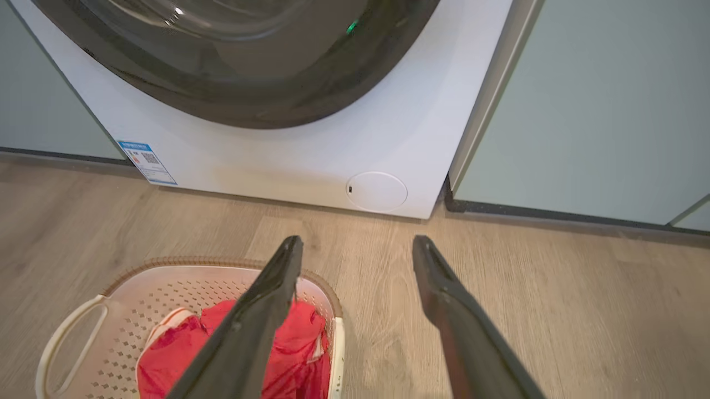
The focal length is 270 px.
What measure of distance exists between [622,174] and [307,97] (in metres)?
0.501

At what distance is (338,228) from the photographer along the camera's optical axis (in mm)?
567

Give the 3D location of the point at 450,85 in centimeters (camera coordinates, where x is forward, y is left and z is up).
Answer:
(32.9, -11.7, 13.5)

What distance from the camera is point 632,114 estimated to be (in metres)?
0.343

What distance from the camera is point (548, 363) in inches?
16.49

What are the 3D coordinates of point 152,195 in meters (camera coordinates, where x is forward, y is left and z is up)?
(0.618, 0.459, 0.003)

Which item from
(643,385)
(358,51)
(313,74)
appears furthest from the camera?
(643,385)

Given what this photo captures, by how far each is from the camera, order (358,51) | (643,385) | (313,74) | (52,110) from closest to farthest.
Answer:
1. (358,51)
2. (313,74)
3. (643,385)
4. (52,110)

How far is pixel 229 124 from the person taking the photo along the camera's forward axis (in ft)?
1.253

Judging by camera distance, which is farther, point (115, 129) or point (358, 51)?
point (115, 129)

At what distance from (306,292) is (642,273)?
0.666 meters

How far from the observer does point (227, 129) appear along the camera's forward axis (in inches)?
16.87

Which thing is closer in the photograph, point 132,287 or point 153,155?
point 132,287

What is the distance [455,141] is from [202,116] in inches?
14.07

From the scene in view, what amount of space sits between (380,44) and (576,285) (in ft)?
1.836

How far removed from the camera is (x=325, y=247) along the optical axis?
540 millimetres

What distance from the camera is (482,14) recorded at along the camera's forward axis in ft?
0.876

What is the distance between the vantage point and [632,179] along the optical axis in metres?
0.427

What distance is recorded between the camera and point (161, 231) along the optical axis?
21.93 inches

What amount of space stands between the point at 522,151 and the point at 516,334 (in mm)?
301

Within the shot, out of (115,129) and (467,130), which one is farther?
(115,129)

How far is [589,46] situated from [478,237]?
1.221ft

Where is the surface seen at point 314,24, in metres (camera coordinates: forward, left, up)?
(0.283, 0.041, 0.180)
